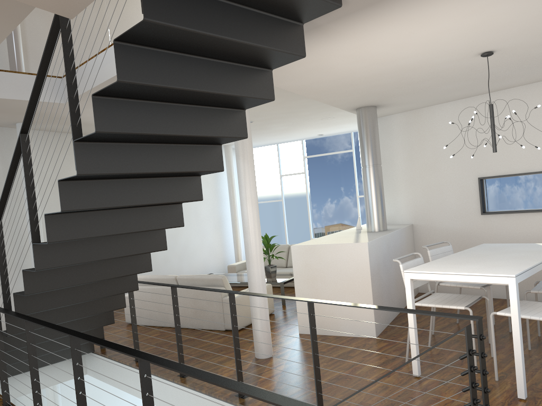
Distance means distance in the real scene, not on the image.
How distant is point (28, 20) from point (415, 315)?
5537 millimetres

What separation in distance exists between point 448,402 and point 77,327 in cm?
292

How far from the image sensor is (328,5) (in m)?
2.17

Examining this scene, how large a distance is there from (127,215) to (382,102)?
3084mm

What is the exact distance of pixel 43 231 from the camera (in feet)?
18.5

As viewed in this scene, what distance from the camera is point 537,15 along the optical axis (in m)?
2.69

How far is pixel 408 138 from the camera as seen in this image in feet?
18.5

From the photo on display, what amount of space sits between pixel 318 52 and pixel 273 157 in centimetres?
649

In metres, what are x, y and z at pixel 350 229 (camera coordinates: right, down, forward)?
(0.97, 0.18, 5.73)

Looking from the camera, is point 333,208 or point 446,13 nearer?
point 446,13

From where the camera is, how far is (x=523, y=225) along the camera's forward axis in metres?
4.83

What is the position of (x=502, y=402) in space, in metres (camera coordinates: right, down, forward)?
(1.33, 1.08, 2.70)

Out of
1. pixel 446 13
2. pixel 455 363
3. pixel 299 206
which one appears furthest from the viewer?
pixel 299 206

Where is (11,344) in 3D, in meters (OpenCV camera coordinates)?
(-1.98, 0.99, 3.58)

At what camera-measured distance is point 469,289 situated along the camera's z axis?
5281 mm

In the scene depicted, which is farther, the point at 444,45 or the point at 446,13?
the point at 444,45

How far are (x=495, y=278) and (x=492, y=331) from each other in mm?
452

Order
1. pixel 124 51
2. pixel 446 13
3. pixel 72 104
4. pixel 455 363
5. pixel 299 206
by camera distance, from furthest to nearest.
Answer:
pixel 299 206, pixel 455 363, pixel 446 13, pixel 72 104, pixel 124 51

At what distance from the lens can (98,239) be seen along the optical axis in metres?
3.09

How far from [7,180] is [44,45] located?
3.53 m

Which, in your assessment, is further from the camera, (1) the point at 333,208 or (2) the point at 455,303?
(1) the point at 333,208

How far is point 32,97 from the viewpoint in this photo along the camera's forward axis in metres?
2.62

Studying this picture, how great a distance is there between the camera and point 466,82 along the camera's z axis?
4305 millimetres
